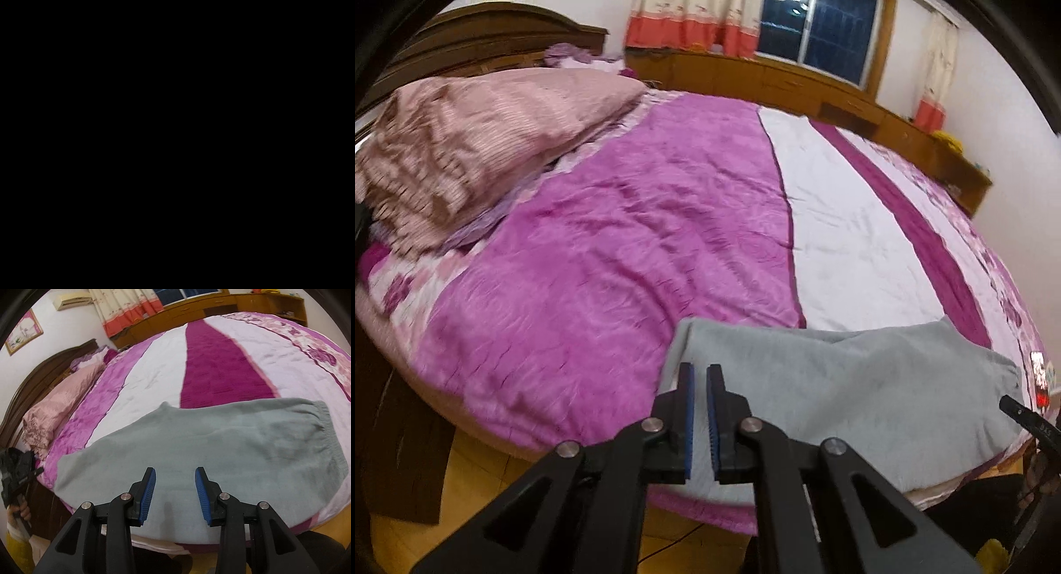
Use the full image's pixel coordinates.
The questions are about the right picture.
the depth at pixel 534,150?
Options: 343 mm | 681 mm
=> 343 mm
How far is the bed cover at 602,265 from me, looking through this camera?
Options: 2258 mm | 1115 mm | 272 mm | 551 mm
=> 272 mm
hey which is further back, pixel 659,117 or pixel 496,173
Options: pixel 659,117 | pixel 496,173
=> pixel 659,117
